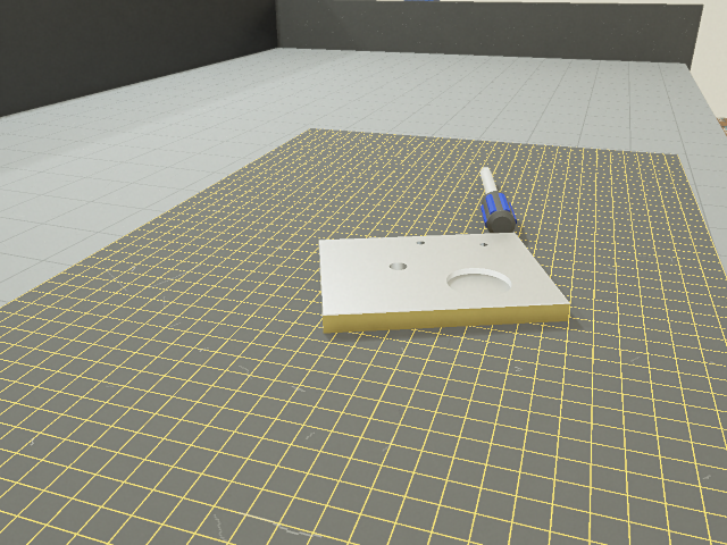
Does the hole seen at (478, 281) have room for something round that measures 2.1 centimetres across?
Yep.
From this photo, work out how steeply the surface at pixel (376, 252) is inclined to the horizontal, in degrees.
0 deg.
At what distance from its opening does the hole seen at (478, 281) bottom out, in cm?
0.4 centimetres.
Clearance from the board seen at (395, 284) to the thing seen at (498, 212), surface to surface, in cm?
1.3 centimetres.
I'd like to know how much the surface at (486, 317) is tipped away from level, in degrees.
90 deg.
